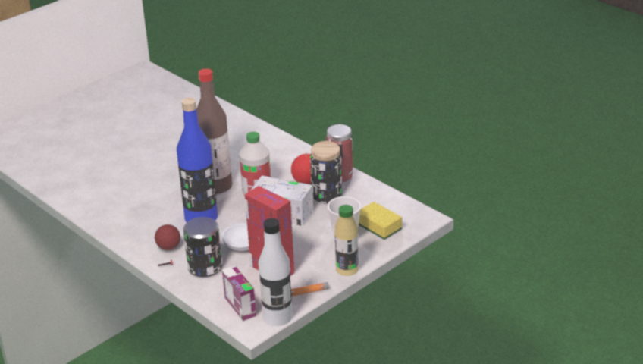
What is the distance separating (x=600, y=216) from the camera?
13.237 ft

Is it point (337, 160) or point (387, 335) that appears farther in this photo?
point (387, 335)

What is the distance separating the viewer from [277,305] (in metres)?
2.22

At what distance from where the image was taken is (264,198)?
2294mm

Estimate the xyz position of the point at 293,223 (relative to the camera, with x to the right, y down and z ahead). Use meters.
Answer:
(-0.064, 0.092, 2.533)

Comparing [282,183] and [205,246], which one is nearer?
[205,246]

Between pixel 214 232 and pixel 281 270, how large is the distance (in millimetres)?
225

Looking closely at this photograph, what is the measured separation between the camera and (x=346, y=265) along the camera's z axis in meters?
2.36

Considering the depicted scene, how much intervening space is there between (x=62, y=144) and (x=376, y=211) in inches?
34.05

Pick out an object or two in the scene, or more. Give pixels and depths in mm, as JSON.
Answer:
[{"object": "bottle", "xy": [346, 242], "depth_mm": 2326}]

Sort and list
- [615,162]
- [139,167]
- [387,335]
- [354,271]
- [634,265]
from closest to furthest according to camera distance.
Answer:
[354,271] < [139,167] < [387,335] < [634,265] < [615,162]

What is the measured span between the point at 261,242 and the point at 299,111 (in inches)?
95.47

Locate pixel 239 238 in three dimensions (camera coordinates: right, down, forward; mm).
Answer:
(-181, 124, 2491)

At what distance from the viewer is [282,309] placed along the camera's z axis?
2.23 metres

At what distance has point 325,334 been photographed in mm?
3552

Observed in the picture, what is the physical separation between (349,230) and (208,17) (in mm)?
3385

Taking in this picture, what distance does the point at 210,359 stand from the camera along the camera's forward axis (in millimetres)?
3468

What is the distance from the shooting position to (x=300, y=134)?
457.1 cm
